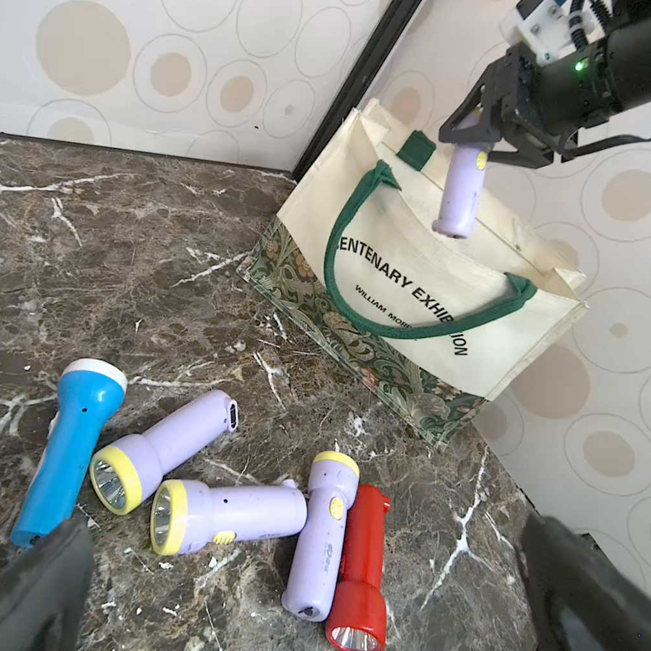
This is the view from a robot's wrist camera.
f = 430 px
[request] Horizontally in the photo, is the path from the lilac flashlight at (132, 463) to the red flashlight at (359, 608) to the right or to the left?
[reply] right
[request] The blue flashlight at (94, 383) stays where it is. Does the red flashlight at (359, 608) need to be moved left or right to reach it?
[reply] left
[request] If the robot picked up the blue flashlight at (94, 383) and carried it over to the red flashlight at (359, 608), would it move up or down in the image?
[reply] down
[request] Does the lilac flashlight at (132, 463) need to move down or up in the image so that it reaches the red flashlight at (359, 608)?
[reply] down
